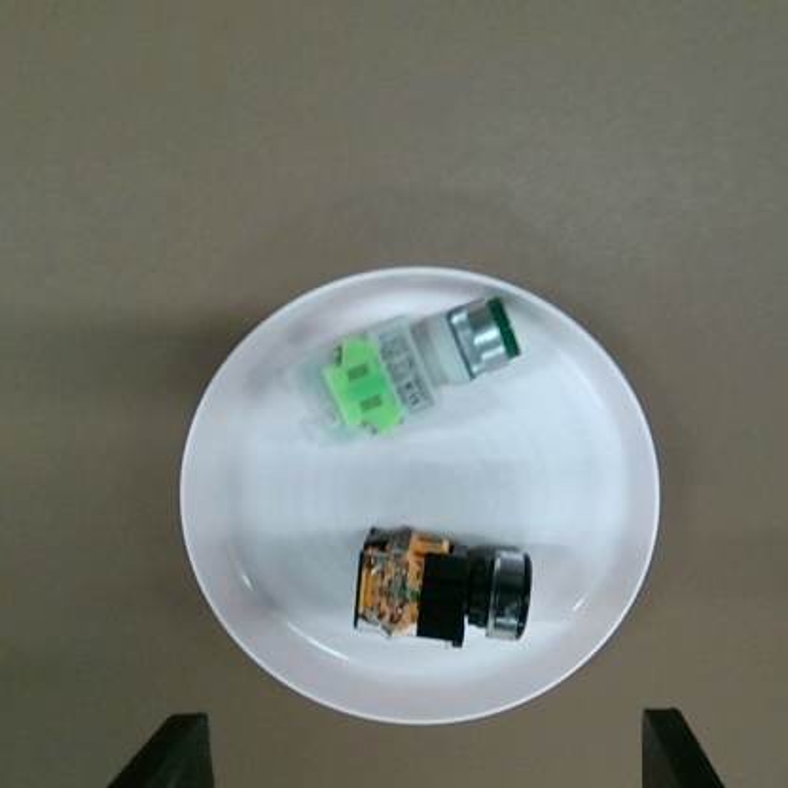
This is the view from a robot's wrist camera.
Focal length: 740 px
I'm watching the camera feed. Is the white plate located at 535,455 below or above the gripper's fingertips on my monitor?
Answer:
above
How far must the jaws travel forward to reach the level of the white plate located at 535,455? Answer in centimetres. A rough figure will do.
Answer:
14
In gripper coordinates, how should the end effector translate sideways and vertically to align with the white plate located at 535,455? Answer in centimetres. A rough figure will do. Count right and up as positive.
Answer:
(+4, +4)
